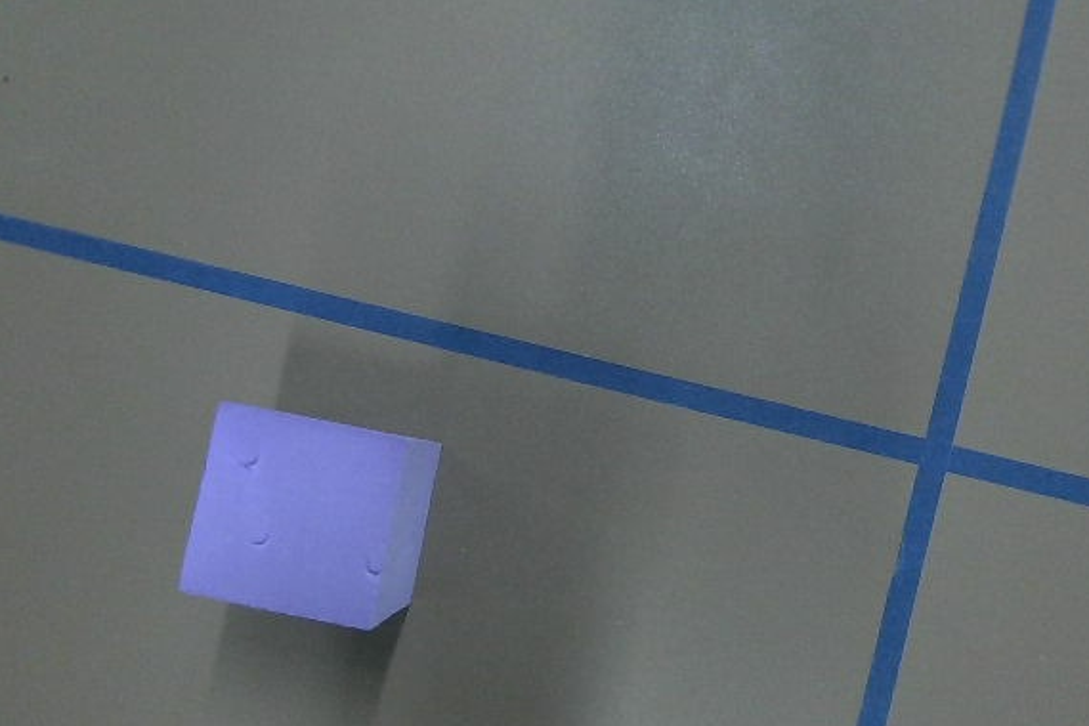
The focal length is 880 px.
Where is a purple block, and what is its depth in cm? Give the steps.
Position in the image: (312, 509)
Opposite edges: (290, 614), (328, 423)
Apparent size = √((328 − 290)² + (614 − 423)²) = 195 px
Physical size ≈ 5.9 cm
Distance = focal length × physical size / apparent size = 880 × 5.9 / 195 = 26.6 cm
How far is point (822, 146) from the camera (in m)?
0.331
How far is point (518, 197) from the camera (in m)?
0.335
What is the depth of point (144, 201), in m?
0.340
